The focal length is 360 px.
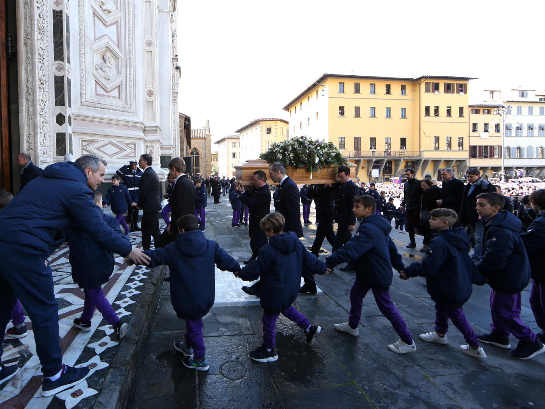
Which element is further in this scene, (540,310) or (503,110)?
(503,110)

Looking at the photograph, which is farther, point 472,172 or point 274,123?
point 274,123

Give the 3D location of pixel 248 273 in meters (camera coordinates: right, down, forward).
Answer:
(-0.21, 0.60, 3.18)

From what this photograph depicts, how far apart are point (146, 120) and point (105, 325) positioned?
10280 mm

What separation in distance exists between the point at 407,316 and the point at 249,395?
7.87 ft

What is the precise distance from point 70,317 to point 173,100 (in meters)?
18.8

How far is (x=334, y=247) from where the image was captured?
6214mm

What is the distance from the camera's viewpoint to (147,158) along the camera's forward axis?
610cm

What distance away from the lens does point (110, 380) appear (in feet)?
8.37

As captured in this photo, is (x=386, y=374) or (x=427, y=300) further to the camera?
(x=427, y=300)

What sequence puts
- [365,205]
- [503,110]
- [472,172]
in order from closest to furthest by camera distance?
1. [365,205]
2. [472,172]
3. [503,110]

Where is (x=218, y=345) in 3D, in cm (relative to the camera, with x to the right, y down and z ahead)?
(-52, 136, 351)

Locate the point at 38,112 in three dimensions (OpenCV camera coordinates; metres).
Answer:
(-4.24, -1.67, 6.48)

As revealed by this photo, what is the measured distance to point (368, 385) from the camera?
114 inches

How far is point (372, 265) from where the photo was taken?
11.3ft

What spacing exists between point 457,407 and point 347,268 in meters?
3.72

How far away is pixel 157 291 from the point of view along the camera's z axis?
503cm

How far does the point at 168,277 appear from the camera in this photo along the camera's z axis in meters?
5.59

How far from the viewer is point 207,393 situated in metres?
2.73

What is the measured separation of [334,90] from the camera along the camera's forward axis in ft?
155

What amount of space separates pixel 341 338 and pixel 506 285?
1.61 metres

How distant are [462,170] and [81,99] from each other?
53.5m

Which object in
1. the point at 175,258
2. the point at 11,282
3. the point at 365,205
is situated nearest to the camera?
the point at 11,282
